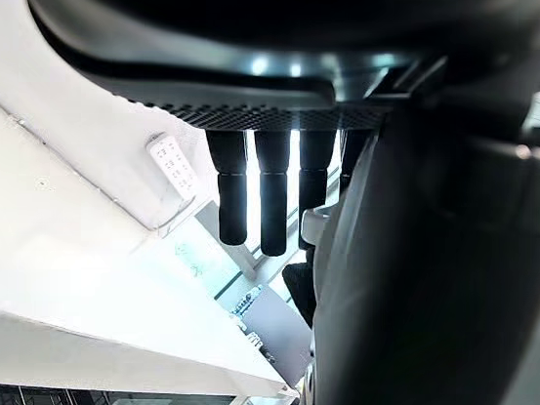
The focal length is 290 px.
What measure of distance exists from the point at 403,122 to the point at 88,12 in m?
0.056

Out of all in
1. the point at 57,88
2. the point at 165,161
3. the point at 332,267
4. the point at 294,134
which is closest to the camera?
the point at 332,267

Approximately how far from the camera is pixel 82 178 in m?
0.670

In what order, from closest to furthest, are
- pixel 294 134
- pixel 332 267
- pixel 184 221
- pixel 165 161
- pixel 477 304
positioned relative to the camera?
pixel 477 304
pixel 332 267
pixel 294 134
pixel 165 161
pixel 184 221

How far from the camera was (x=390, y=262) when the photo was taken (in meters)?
0.053

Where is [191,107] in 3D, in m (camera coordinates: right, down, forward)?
(-0.017, -0.021, 0.067)

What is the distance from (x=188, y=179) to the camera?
2.861 feet

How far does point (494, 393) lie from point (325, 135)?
0.090 m

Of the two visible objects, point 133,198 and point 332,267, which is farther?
point 133,198

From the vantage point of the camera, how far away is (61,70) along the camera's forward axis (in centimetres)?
56.1

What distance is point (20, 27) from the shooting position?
496 mm

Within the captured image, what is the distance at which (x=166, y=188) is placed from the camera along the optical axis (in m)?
0.860

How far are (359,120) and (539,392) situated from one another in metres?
0.070

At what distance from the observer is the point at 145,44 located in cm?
5.0

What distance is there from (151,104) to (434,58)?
0.184 ft

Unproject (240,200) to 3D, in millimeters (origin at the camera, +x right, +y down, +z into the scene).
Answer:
(-15, -1, 151)

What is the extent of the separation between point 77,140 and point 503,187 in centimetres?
75.2

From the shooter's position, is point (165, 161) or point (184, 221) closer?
point (165, 161)

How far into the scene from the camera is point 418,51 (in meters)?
0.047

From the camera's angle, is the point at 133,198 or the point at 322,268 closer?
the point at 322,268

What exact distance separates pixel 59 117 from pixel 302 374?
3.652ft

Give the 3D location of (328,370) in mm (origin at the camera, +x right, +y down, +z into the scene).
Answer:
(13, 38, 66)

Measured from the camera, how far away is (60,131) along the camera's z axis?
612 millimetres
